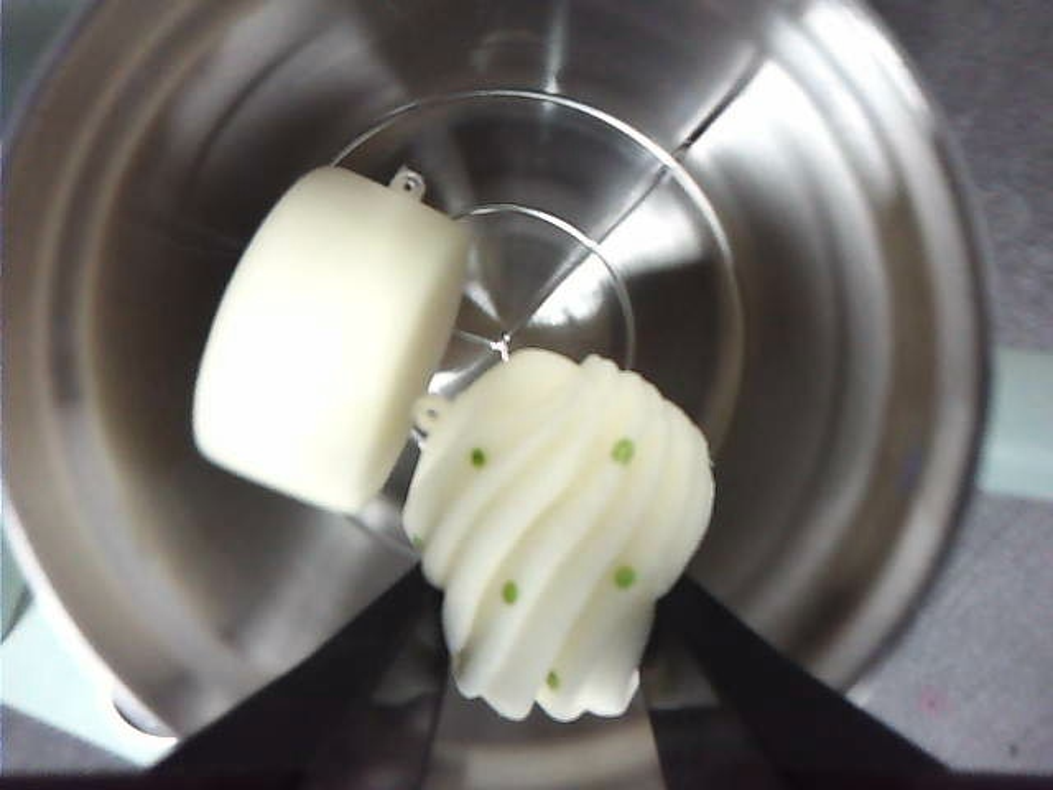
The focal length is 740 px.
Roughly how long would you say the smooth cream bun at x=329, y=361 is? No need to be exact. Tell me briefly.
Approximately 0.07 m.
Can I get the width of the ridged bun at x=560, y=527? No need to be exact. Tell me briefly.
0.04 m, roughly.
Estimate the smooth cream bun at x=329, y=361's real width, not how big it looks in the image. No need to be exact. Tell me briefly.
Just about 0.04 m.
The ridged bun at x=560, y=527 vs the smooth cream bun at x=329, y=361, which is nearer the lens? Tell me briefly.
The ridged bun is nearer.
